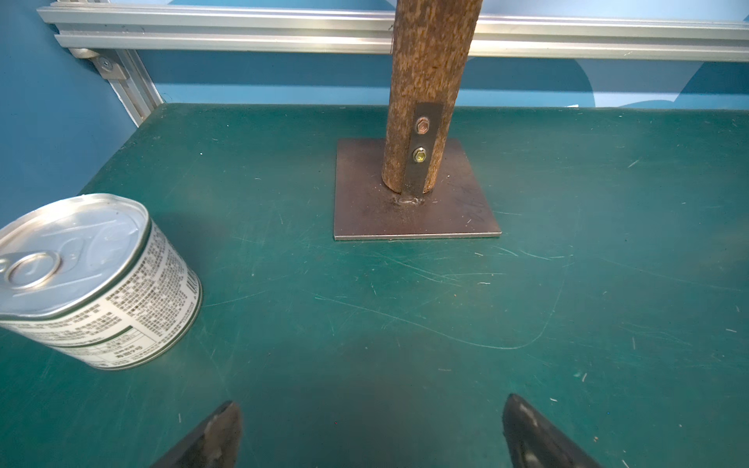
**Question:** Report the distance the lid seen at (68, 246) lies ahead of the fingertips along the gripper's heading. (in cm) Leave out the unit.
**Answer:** 6.5

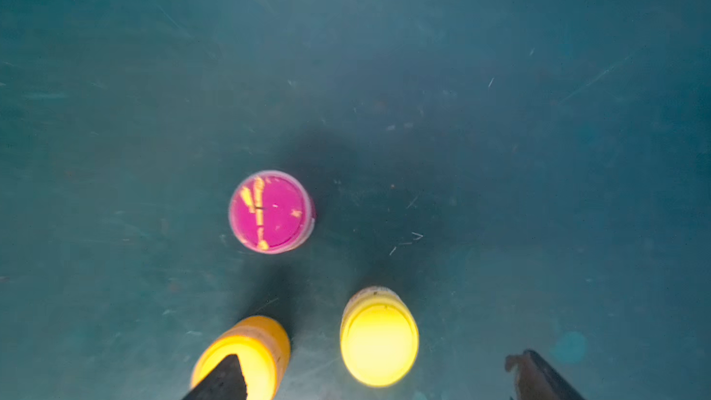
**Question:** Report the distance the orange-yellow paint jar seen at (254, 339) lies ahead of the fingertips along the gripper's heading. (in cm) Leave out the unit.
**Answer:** 3.3

